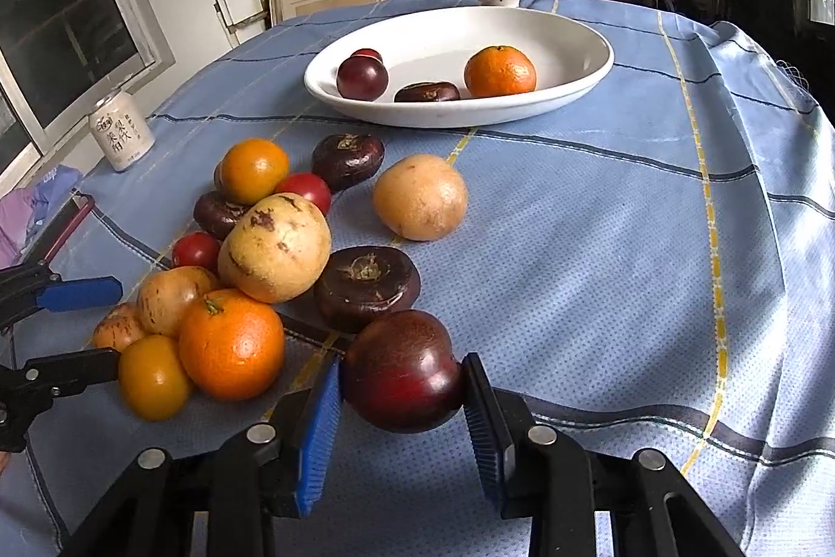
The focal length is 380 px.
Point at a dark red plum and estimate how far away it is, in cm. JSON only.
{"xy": [404, 372], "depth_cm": 10.7}
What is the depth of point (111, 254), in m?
0.247
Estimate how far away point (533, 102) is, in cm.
19.3
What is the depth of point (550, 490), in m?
0.060
